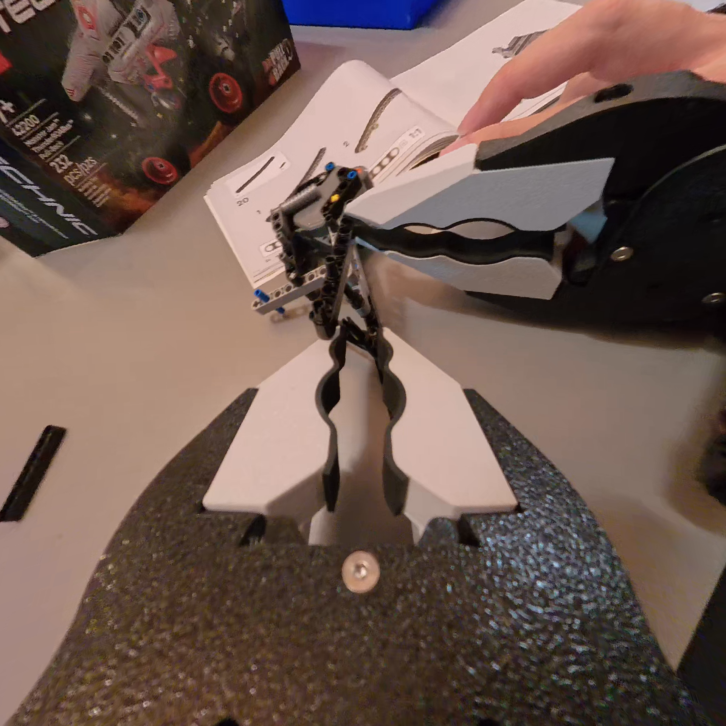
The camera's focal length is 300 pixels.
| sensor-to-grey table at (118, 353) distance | 216 mm |
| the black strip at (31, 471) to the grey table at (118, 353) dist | 83 mm |
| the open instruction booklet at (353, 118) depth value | 239 mm |
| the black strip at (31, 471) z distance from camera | 181 mm |
